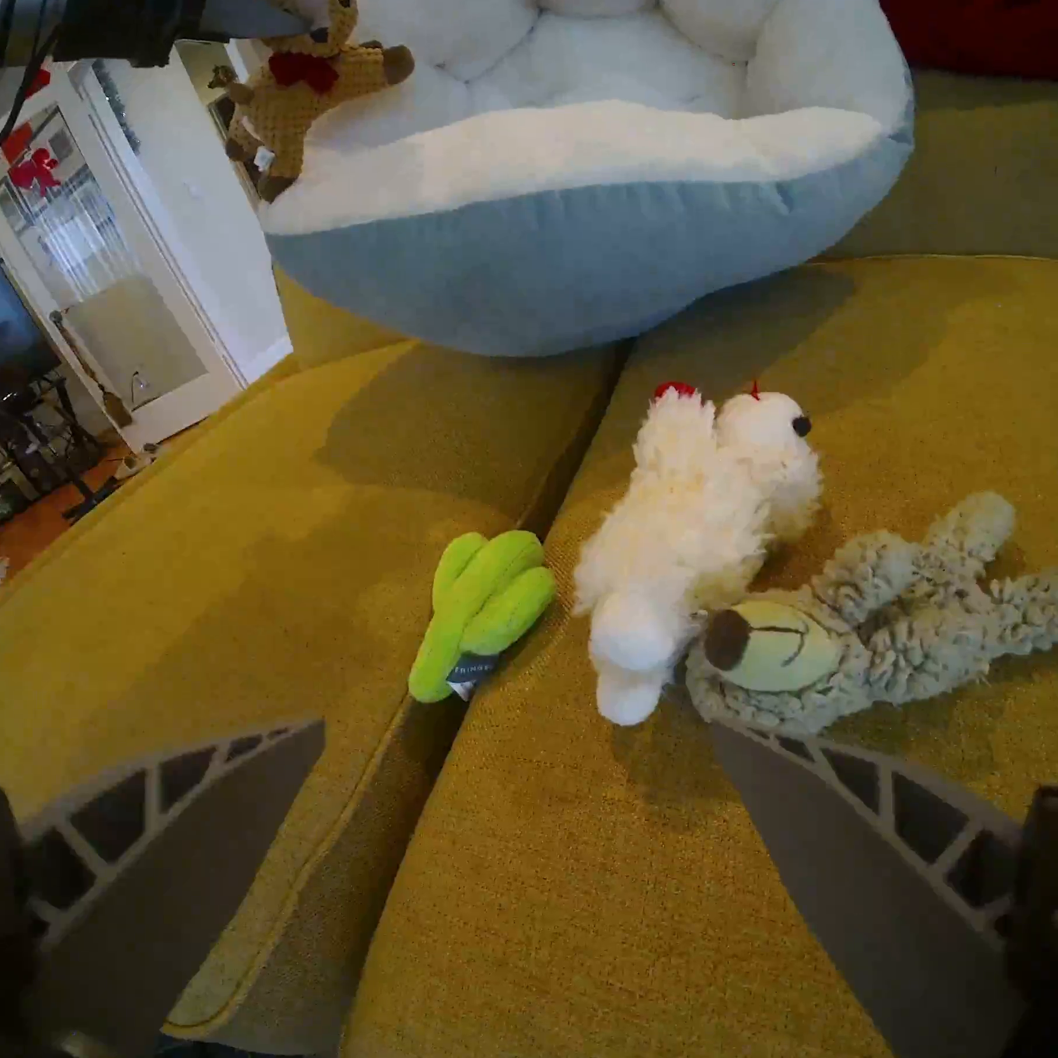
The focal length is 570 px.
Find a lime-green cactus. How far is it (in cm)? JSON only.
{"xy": [493, 588], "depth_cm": 29.4}
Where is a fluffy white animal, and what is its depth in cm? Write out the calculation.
Pixel: (727, 484)
Edge pixels: (607, 515), (749, 582)
Apparent span = sqrt((749 - 607)**2 + (582 - 515)**2) = 157 px
Actual span ~ 5.7 cm
Depth = focal length * actual span / apparent span = 570 * 5.7 / 157 = 20.7 cm
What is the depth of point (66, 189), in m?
2.42
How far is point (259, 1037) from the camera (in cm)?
22.8
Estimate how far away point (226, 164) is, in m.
3.01
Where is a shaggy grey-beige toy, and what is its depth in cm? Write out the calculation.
Pixel: (897, 624)
Edge pixels: (864, 535), (924, 698)
Apparent span = sqrt((924 - 864)**2 + (698 - 535)**2) = 174 px
Actual span ~ 5.4 cm
Depth = focal length * actual span / apparent span = 570 * 5.4 / 174 = 17.7 cm
